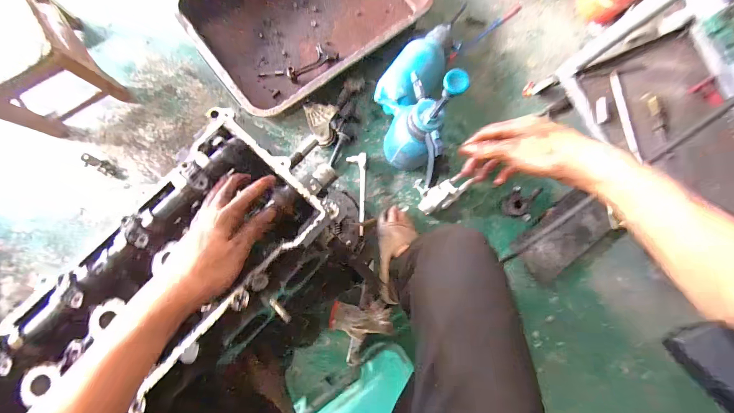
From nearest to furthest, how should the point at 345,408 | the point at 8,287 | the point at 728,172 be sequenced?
the point at 345,408 < the point at 8,287 < the point at 728,172

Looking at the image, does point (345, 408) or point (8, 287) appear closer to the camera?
point (345, 408)

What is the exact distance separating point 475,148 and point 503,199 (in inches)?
25.45

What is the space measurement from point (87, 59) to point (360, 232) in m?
0.874

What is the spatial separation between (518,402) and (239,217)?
1.264 feet

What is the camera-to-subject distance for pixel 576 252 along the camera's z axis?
35.44 inches

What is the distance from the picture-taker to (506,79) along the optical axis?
39.10 inches

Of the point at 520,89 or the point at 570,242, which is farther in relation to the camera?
the point at 520,89

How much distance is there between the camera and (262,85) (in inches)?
36.61

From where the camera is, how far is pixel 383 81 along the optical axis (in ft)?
2.874

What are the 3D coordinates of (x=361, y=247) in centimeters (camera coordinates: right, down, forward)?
(-1.5, 11.4, 87.6)

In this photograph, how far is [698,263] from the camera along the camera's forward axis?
22.4 centimetres

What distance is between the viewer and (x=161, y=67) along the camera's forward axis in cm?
94.2

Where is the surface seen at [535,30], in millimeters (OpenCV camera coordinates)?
(561, -588, 1040)

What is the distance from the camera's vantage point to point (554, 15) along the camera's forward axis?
1.042 meters

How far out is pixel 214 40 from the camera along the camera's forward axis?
0.890 metres

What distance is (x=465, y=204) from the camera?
0.967 metres

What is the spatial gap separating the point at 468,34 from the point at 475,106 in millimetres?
224

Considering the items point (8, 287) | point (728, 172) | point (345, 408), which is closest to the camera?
point (345, 408)

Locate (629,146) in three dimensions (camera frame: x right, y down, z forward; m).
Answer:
(0.742, -0.169, 0.881)

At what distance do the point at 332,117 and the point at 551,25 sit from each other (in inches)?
31.65

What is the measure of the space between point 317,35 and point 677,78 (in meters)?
1.123
